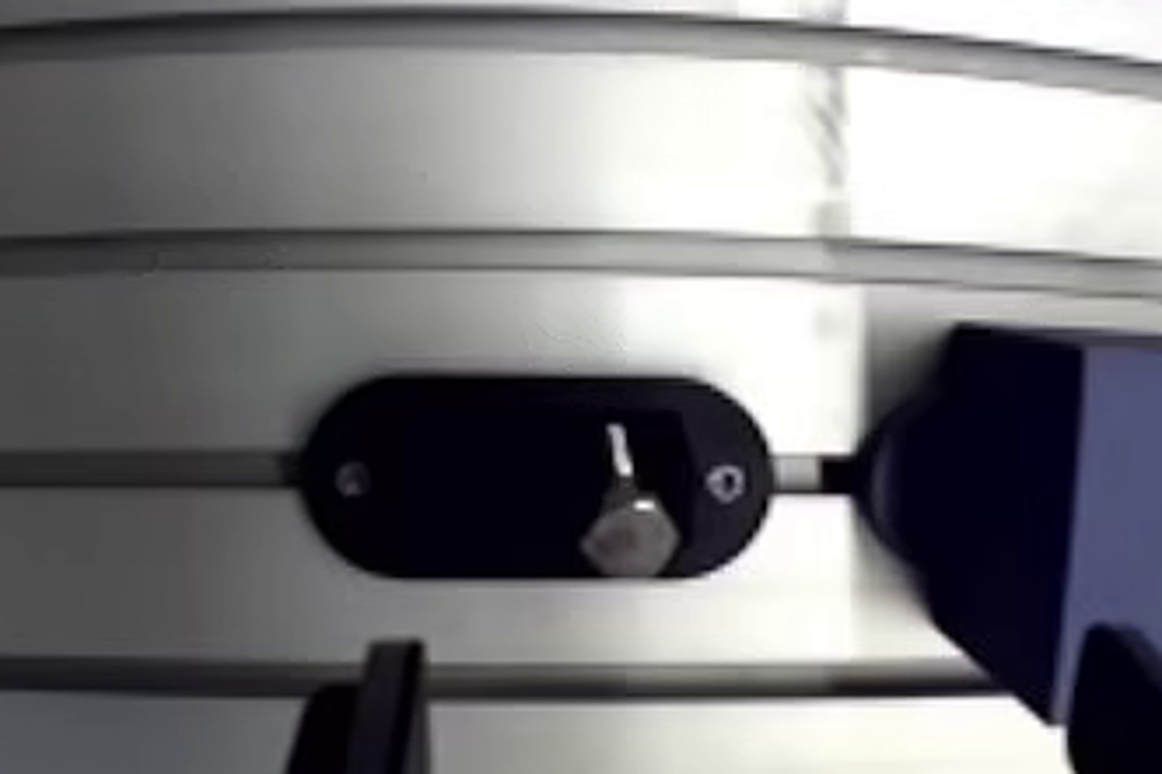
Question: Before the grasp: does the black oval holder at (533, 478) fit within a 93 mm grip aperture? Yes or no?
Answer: yes

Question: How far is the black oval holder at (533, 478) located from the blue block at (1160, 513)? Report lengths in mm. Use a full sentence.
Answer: Taking depth into account, the black oval holder at (533, 478) and the blue block at (1160, 513) are 131 mm apart.

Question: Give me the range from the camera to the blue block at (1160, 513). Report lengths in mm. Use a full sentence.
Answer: The camera sees the blue block at (1160, 513) at a depth of 239 mm.

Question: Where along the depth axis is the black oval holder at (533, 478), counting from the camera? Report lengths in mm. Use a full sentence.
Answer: The black oval holder at (533, 478) sits 290 mm from the camera.

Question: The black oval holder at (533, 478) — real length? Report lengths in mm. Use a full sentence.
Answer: From one end to the other, the black oval holder at (533, 478) is roughly 107 mm.

